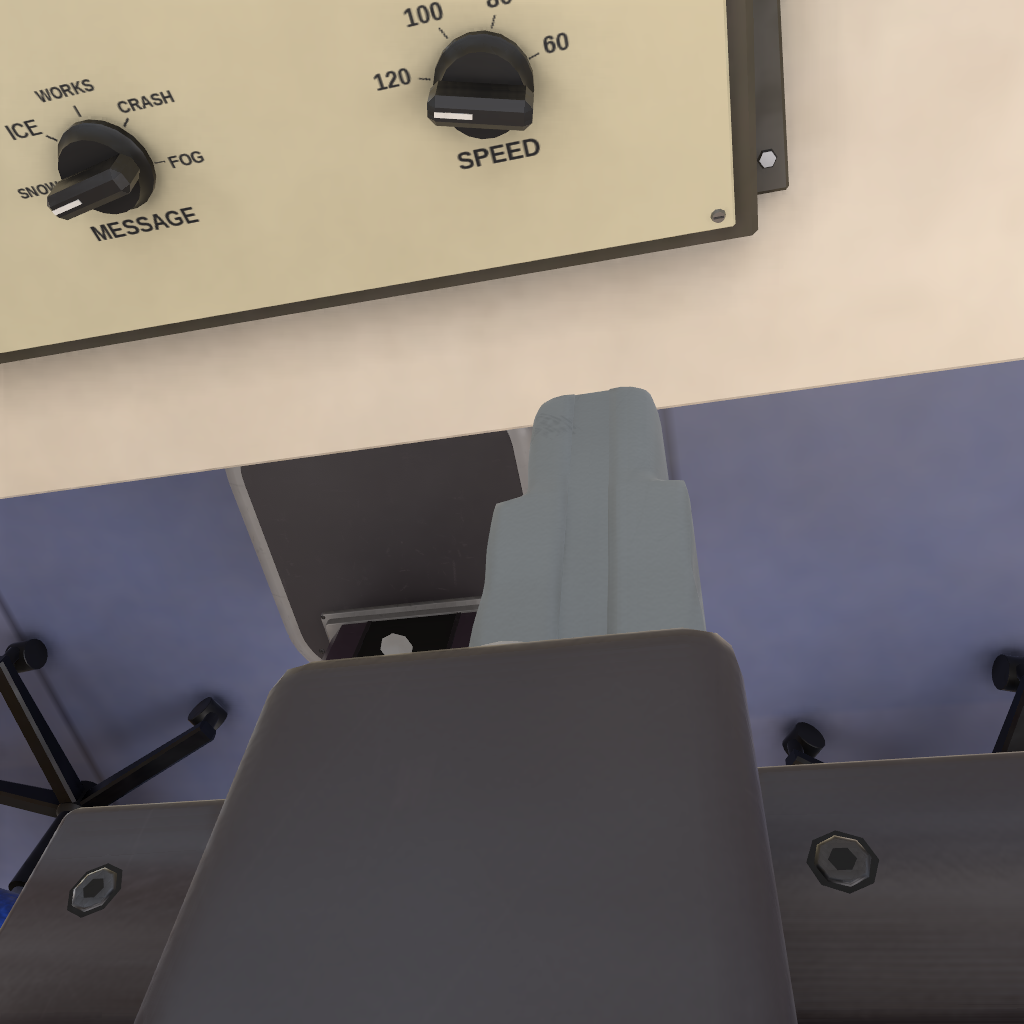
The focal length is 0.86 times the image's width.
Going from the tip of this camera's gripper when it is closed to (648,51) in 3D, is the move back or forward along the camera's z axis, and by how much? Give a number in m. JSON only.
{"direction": "forward", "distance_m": 0.167}

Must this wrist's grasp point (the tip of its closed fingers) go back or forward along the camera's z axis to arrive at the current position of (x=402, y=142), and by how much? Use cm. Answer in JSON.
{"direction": "forward", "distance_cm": 19.7}

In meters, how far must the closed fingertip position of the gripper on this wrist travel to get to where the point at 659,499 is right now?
0.04

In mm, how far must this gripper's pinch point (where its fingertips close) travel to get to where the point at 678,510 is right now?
42

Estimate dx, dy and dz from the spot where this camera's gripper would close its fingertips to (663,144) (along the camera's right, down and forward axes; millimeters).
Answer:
(43, -136, 193)

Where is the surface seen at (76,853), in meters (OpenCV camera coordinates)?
(-0.039, 0.031, 0.080)

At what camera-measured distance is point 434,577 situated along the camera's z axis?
1148 mm

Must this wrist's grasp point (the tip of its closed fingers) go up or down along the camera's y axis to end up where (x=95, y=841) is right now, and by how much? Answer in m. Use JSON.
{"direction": "down", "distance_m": 0.039}

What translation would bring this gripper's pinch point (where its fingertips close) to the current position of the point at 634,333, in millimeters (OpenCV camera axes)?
(45, -80, 289)

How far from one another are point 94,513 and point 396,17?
52.33 inches

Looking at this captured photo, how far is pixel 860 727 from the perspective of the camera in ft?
4.92

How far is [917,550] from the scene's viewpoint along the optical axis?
1.32m

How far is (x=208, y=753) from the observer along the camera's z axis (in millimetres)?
1713

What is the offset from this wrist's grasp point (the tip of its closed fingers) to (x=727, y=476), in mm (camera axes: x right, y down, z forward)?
(299, -43, 1143)

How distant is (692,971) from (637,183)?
362 millimetres

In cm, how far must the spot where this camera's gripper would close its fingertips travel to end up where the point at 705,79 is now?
23.7

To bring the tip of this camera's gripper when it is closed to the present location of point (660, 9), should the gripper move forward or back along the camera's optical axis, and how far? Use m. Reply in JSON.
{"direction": "forward", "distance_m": 0.156}

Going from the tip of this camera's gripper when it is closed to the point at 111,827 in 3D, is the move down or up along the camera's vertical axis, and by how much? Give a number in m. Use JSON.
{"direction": "down", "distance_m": 0.038}

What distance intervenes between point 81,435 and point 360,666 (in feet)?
1.70

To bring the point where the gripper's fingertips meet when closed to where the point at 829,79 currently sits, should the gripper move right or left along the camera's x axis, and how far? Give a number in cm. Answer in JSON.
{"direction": "right", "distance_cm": 12.0}
